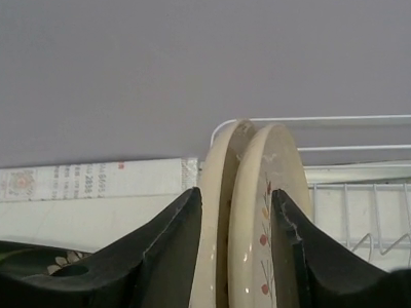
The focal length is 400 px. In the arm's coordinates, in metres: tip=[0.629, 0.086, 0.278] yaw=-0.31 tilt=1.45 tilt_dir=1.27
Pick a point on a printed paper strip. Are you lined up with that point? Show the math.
Printed paper strip: pixel (56, 182)
Where the gripper would land if lowered vertically: (248, 248)
Error right in the image ≈ -0.244 m
Error up in the image ≈ 0.156 m
Image right, in the arm's axes = (cos(yaw), sin(yaw)) = (cos(-0.31), sin(-0.31)) = (0.952, -0.305)
Image up, in the arm's axes = (-sin(yaw), cos(yaw)) = (0.305, 0.952)
Move = error right × image right + error up × image up = -0.244 × (0.952, -0.305) + 0.156 × (0.305, 0.952) = (-0.185, 0.223) m
Goal = tip + move = (0.629, 0.086) + (-0.185, 0.223) = (0.444, 0.309) m
Length of the move = √((-0.185)² + 0.223²) = 0.290 m
Lined up (within 0.02 m)? 0.290 ≥ 0.02, so no
